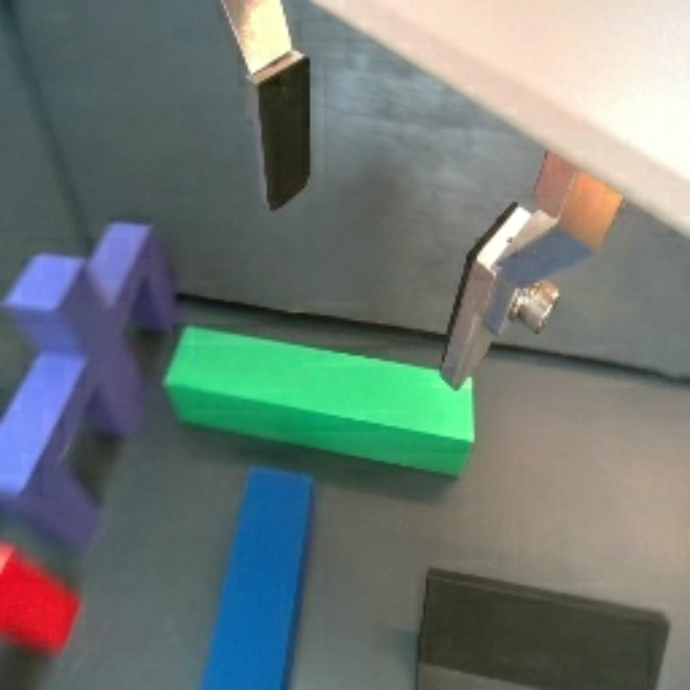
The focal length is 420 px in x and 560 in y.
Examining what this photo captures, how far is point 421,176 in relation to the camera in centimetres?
32.1

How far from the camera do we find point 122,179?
1.152 ft

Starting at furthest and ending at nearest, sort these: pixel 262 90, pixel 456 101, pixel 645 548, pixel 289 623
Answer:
pixel 456 101 > pixel 645 548 > pixel 289 623 > pixel 262 90

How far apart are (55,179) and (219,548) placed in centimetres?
27.0

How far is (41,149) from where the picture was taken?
34.3 centimetres

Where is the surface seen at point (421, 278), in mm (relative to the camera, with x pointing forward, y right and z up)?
(329, 66, 40)

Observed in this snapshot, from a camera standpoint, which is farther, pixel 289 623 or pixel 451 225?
pixel 451 225

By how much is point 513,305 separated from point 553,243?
0.061 feet

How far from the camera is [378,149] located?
32.4 cm

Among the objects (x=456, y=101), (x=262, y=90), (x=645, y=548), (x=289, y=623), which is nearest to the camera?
(x=262, y=90)

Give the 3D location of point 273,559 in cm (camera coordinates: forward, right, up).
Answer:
(22.3, -3.4, -8.4)

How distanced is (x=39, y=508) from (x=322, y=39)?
30.1cm

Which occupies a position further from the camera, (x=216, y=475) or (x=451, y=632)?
(x=216, y=475)

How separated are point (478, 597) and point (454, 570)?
0.131ft

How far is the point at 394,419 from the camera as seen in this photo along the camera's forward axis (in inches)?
10.39

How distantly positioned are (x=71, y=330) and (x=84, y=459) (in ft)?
0.295

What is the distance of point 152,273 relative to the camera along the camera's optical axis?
312 mm

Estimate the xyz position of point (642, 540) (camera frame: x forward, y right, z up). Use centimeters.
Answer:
(26.4, 19.3, -9.1)

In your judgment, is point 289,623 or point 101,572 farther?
point 101,572

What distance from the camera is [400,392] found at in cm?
27.3

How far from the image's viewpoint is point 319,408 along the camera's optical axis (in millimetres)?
267

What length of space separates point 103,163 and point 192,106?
0.086m

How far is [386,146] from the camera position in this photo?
0.323m
